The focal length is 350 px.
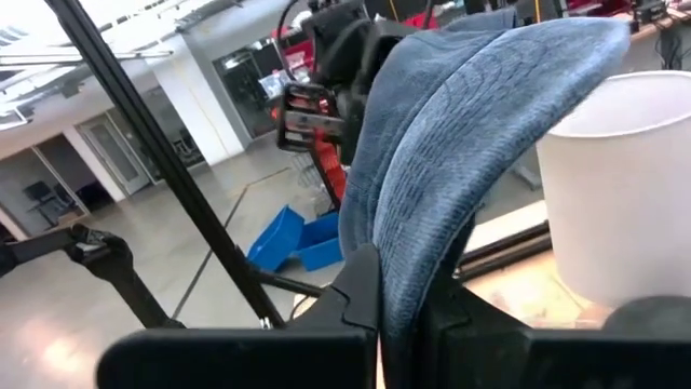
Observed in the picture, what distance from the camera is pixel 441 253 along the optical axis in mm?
74

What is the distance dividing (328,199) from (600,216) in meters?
2.693

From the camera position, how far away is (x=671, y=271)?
38.5 centimetres

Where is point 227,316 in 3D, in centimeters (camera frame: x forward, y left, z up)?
(251.3, 86.7, -86.3)

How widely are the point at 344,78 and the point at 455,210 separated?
29.7 centimetres

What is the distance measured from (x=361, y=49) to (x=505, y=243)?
2.263 feet

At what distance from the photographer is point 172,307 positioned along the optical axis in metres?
2.912

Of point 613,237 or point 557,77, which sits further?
point 613,237

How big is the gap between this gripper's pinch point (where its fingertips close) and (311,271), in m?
2.492

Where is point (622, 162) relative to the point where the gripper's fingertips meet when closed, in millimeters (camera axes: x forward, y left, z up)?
(227, -257, 51)

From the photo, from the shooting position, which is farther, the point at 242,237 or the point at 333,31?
the point at 242,237

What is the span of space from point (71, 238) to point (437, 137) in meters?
0.908

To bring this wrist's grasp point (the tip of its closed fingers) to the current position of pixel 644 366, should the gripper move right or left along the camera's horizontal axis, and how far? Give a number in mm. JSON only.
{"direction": "right", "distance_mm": 20}

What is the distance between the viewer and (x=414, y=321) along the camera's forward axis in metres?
0.072

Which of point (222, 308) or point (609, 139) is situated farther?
point (222, 308)

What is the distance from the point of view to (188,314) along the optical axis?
8.971ft

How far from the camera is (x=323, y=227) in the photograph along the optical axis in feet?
8.996

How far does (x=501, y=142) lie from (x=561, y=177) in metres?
0.388

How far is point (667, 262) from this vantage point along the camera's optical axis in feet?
1.247

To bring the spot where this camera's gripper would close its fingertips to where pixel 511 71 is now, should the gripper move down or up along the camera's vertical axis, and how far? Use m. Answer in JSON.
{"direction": "up", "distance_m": 0.048}

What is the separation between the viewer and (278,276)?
0.799m

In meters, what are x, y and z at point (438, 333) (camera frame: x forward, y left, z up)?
(0.060, -0.016, -0.024)

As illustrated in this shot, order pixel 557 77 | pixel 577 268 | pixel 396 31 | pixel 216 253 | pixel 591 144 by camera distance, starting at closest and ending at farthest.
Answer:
1. pixel 557 77
2. pixel 396 31
3. pixel 591 144
4. pixel 577 268
5. pixel 216 253

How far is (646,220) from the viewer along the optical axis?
14.19 inches

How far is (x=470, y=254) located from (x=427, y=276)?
2.804ft

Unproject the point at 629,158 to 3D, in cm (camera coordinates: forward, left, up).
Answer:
(33.1, -27.1, 3.7)

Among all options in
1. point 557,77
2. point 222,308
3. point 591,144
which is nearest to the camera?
point 557,77
